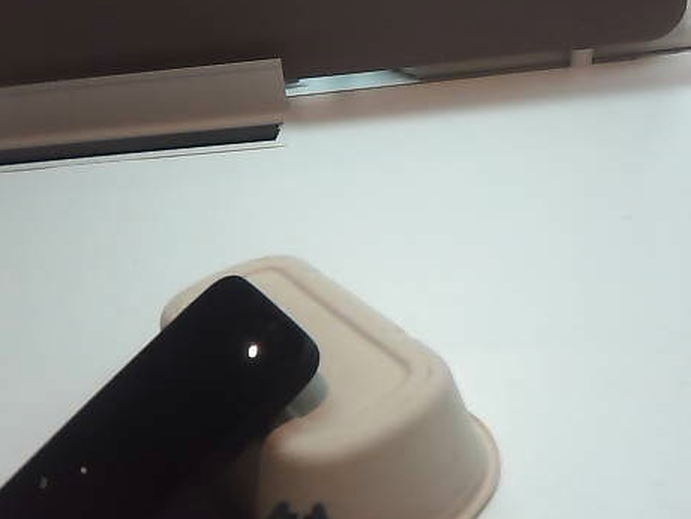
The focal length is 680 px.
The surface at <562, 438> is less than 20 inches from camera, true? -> Yep
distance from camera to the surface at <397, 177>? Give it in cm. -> The camera is 56 centimeters from the surface at <397, 177>.
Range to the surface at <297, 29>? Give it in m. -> Roughly 0.74 meters from the viewpoint.
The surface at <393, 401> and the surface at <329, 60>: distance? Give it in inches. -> 22 inches or so.
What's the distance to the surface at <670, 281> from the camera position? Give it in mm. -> It's 383 millimeters away.
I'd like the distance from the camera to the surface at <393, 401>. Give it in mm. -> Roughly 254 millimeters.
